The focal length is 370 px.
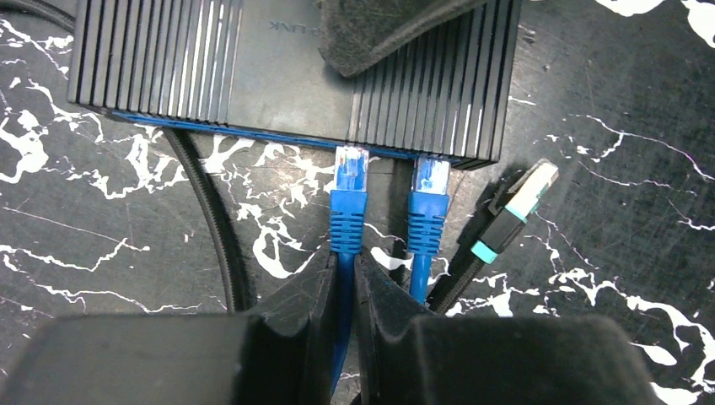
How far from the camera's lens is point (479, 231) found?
15.2 cm

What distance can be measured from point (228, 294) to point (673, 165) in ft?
0.624

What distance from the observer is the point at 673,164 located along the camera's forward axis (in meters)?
0.149

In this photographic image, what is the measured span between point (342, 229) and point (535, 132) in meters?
0.090

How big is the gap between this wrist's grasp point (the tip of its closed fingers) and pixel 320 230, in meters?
0.013

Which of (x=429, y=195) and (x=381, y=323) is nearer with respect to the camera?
(x=381, y=323)

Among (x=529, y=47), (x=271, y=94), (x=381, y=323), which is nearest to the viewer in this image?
(x=381, y=323)

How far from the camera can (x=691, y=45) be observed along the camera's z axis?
0.145 meters

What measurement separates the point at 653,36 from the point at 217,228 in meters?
0.191

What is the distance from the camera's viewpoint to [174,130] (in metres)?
0.142

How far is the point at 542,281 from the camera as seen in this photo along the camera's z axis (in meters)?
0.154

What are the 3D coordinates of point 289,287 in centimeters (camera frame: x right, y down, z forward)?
(-1.6, 2.2, 9.7)

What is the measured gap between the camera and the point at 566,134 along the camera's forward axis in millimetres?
148

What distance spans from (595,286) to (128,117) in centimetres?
19.7

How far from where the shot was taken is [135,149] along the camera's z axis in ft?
0.486

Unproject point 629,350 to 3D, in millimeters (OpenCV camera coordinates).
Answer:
(25, 13, 32)

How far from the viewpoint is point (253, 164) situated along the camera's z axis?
5.85 inches

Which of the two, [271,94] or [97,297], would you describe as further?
[97,297]

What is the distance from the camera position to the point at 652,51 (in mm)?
145

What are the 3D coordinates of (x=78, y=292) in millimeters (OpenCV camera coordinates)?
(-116, 37, 154)

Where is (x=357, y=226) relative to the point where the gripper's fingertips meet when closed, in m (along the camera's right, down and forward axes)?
(0.005, -0.011, -0.023)

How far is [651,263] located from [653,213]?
0.070 feet

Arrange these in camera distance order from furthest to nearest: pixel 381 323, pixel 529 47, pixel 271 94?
pixel 529 47
pixel 271 94
pixel 381 323

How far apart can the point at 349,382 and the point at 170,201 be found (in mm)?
108

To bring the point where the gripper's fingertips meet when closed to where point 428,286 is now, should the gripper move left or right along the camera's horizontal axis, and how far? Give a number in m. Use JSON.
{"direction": "right", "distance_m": 0.035}

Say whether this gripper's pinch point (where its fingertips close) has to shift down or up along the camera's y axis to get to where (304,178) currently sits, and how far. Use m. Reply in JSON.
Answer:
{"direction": "up", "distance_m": 0.029}

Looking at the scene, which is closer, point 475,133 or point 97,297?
point 475,133
